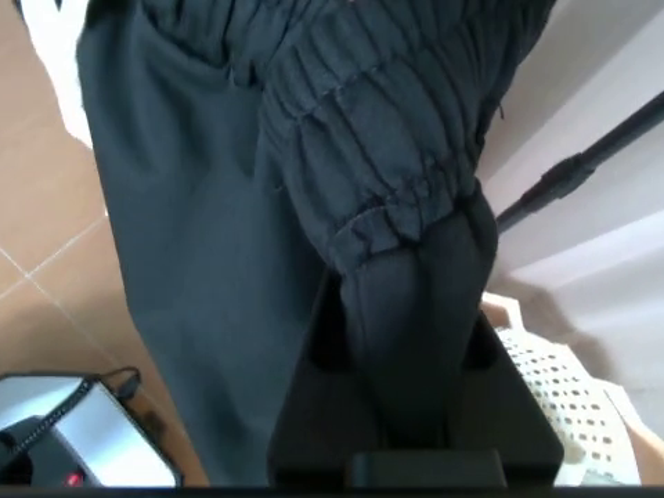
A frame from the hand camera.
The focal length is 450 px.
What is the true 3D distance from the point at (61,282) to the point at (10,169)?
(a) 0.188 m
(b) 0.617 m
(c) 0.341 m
c
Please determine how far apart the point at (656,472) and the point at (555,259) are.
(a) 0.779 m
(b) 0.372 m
a
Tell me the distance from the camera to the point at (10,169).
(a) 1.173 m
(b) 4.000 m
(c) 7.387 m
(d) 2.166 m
a
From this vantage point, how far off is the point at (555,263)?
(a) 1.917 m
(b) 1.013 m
b
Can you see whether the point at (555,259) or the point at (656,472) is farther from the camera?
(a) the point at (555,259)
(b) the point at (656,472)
b
